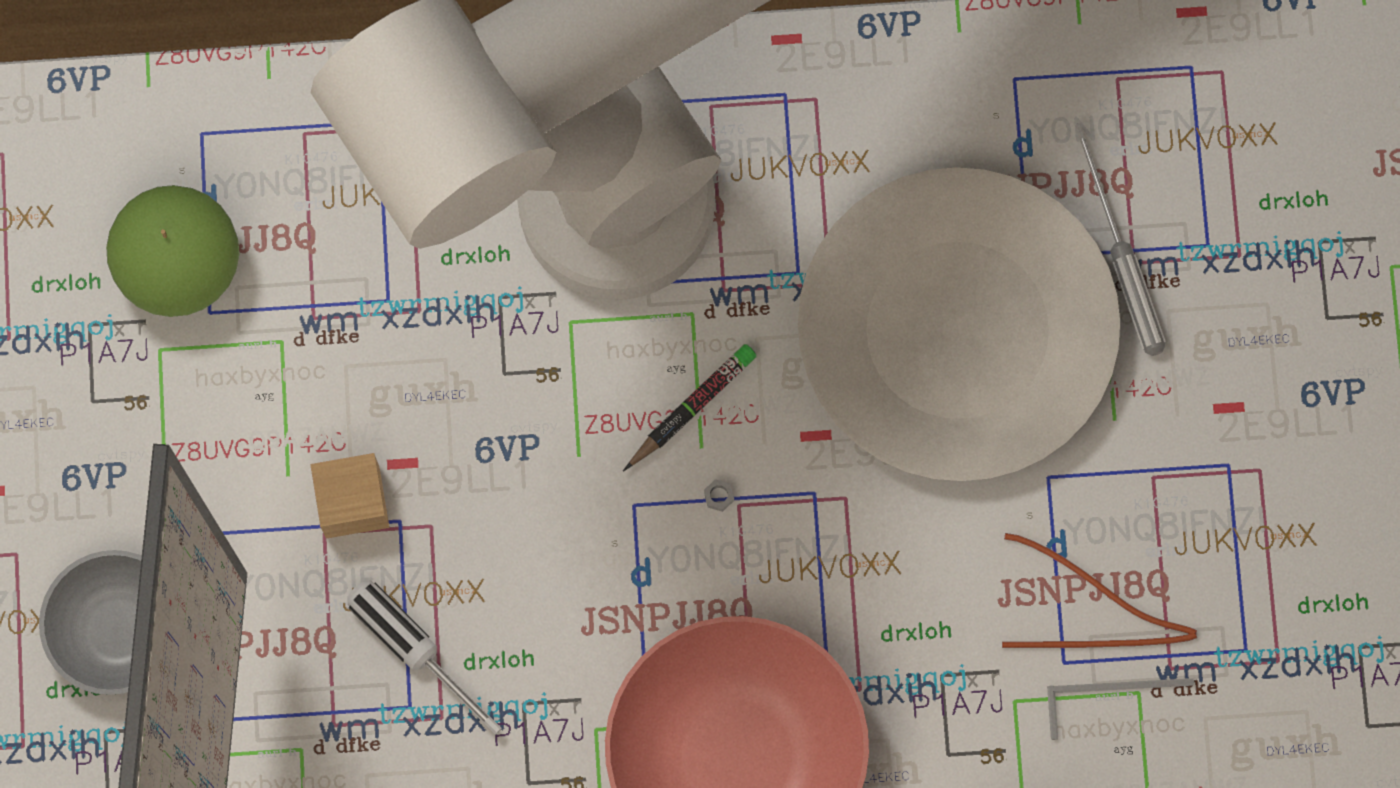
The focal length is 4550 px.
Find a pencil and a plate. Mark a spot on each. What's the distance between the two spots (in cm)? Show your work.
Pencil: at (694, 403), depth ≈ 268.9 cm
Plate: at (959, 324), depth ≈ 270.4 cm
Offset in the image plane ≈ 16.4 cm
Depth offset = 270.4 - 268.9 = 1.5 cm
Straight-line distance = sqrt(offset in the image plane^2 + depth offset^2) = sqrt(16.4^2 + 1.5^2) = 16.5 cm
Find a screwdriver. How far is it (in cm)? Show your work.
Pixel: (1129, 275)
Opposite edges: (1077, 123), (1157, 354)
Size in the image = sqrt((1157 - 1077)^2 + (354 - 123)^2) = 244 px
Actual size ≈ 15.0 cm
Depth = focal length * actual size / size in the image = 4550 * 15.0 / 244 = 279.7 cm
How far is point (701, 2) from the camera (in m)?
2.421
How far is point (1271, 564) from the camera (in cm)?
267.5
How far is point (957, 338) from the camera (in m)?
2.702
